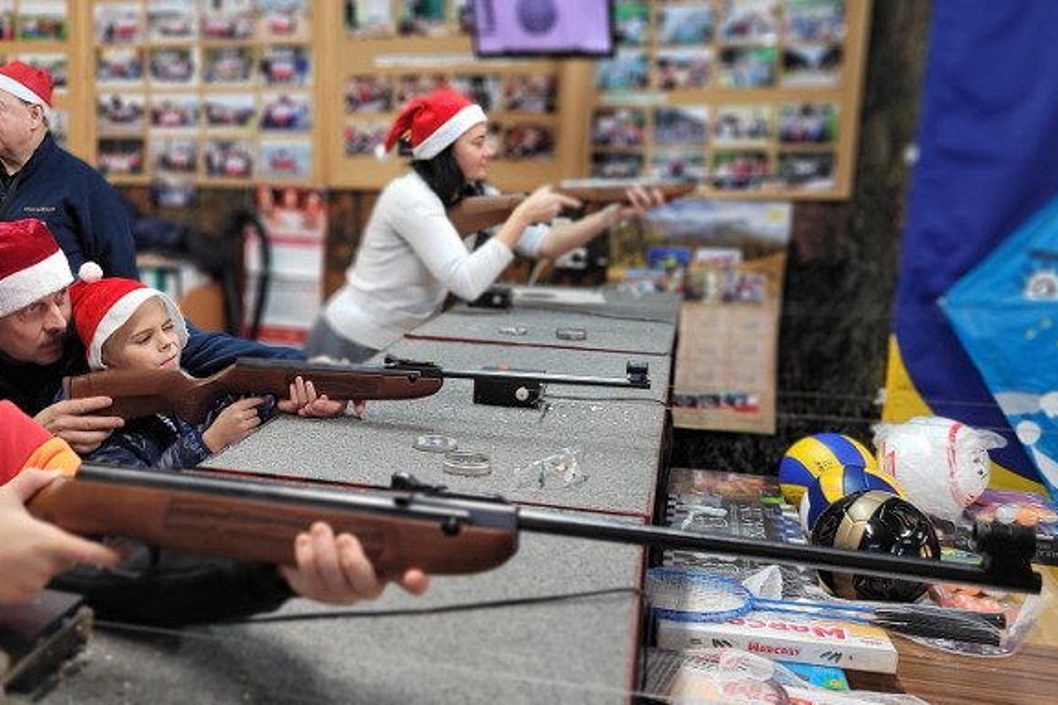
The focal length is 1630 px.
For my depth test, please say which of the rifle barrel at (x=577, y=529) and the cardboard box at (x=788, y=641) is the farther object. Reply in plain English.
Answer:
The cardboard box is further.
